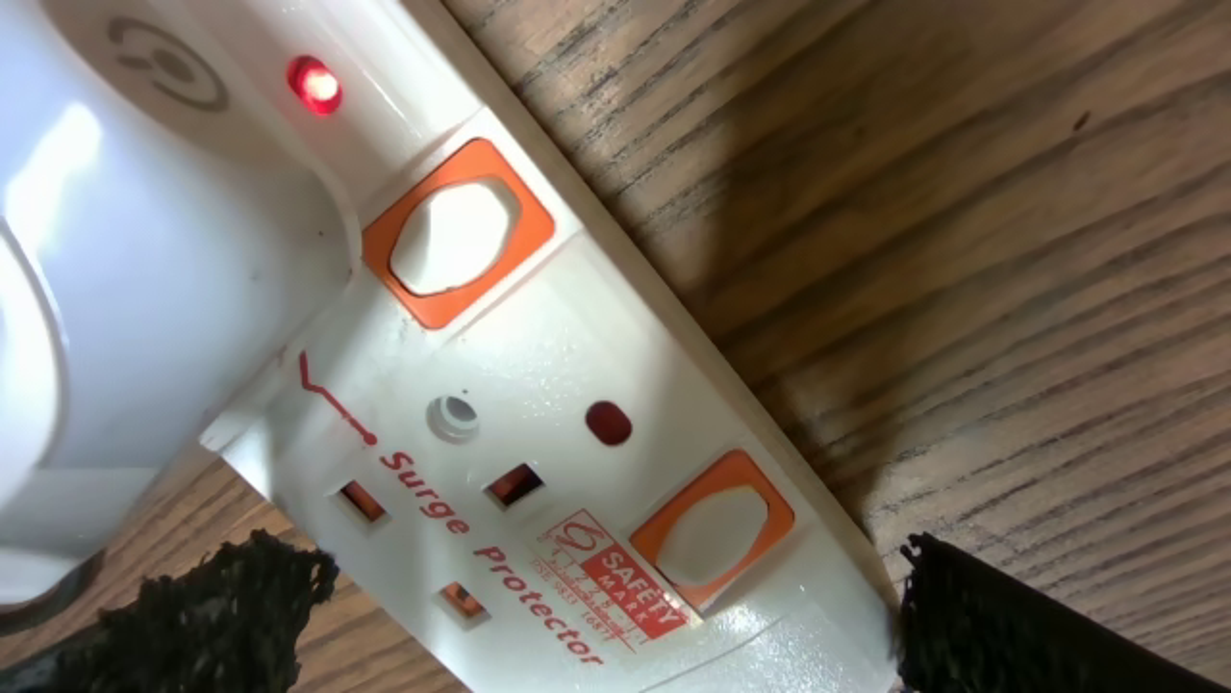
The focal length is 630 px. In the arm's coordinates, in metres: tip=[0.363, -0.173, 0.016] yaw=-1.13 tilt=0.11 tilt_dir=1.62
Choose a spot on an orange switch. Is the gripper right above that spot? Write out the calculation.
Orange switch: pixel (458, 230)
Where the gripper would land: (609, 572)
Gap right in the picture ≈ -0.020 m
Gap up in the picture ≈ 0.052 m
Picture right, in the arm's axes = (cos(yaw), sin(yaw)) = (cos(-1.13), sin(-1.13)) = (0.427, -0.904)
Picture up, in the arm's axes = (-sin(yaw), cos(yaw)) = (0.904, 0.427)
Move = gap right × picture right + gap up × picture up = -0.020 × (0.427, -0.904) + 0.052 × (0.904, 0.427) = (0.038, 0.040) m
New position = tip + move = (0.363, -0.173) + (0.038, 0.040) = (0.401, -0.133) m
Distance to move = √(0.038² + 0.040²) = 0.055 m
Lined up (within 0.02 m)? 0.055 ≥ 0.02, so no
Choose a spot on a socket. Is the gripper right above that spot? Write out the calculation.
Socket: pixel (576, 443)
Where the gripper would land: (609, 572)
Gap right in the picture ≈ -0.004 m
Gap up in the picture ≈ 0.024 m
Picture right, in the arm's axes = (cos(yaw), sin(yaw)) = (cos(-1.13), sin(-1.13)) = (0.427, -0.904)
Picture up, in the arm's axes = (-sin(yaw), cos(yaw)) = (0.904, 0.427)
Move = gap right × picture right + gap up × picture up = -0.004 × (0.427, -0.904) + 0.024 × (0.904, 0.427) = (0.020, 0.014) m
New position = tip + move = (0.363, -0.173) + (0.020, 0.014) = (0.383, -0.159) m
Distance to move = √(0.020² + 0.014²) = 0.024 m
Lined up (within 0.02 m)? 0.024 ≥ 0.02, so no
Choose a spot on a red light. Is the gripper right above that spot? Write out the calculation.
Red light: pixel (314, 85)
Where the gripper would land: (609, 572)
Gap right in the picture ≈ -0.035 m
Gap up in the picture ≈ 0.069 m
Picture right, in the arm's axes = (cos(yaw), sin(yaw)) = (cos(-1.13), sin(-1.13)) = (0.427, -0.904)
Picture up, in the arm's axes = (-sin(yaw), cos(yaw)) = (0.904, 0.427)
Move = gap right × picture right + gap up × picture up = -0.035 × (0.427, -0.904) + 0.069 × (0.904, 0.427) = (0.047, 0.061) m
New position = tip + move = (0.363, -0.173) + (0.047, 0.061) = (0.410, -0.112) m
Distance to move = √(0.047² + 0.061²) = 0.077 m
Lined up (within 0.02 m)? 0.077 ≥ 0.02, so no
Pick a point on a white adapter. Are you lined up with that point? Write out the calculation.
White adapter: pixel (116, 289)
Where the gripper would land: (609, 572)
Gap right in the picture ≈ -0.036 m
Gap up in the picture ≈ 0.053 m
Picture right, in the arm's axes = (cos(yaw), sin(yaw)) = (cos(-1.13), sin(-1.13)) = (0.427, -0.904)
Picture up, in the arm's axes = (-sin(yaw), cos(yaw)) = (0.904, 0.427)
Move = gap right × picture right + gap up × picture up = -0.036 × (0.427, -0.904) + 0.053 × (0.904, 0.427) = (0.033, 0.055) m
New position = tip + move = (0.363, -0.173) + (0.033, 0.055) = (0.396, -0.118) m
Distance to move = √(0.033² + 0.055²) = 0.064 m
Lined up (within 0.02 m)? 0.064 ≥ 0.02, so no
